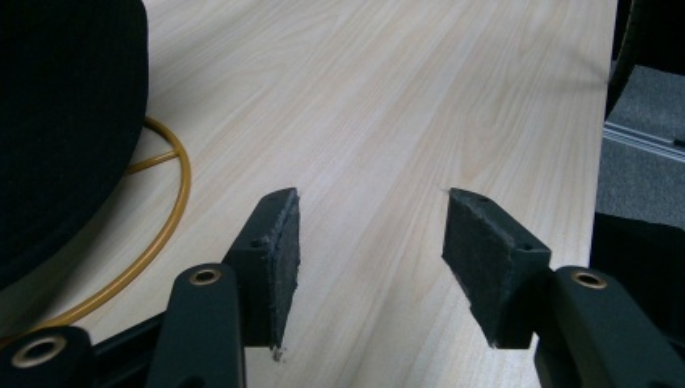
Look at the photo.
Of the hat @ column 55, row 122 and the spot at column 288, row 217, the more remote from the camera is the hat @ column 55, row 122.
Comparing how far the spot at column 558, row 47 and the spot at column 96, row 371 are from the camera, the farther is the spot at column 558, row 47.
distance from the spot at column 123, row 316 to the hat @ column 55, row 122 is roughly 3.4 inches
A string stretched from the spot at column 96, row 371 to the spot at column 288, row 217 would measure 2.0 inches.
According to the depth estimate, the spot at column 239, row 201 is 7.7 inches from the camera.
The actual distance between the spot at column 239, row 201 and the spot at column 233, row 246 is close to 5.0 inches.
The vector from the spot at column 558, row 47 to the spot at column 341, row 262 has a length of 10.9 inches.
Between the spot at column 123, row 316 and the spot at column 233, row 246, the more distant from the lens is the spot at column 123, row 316.
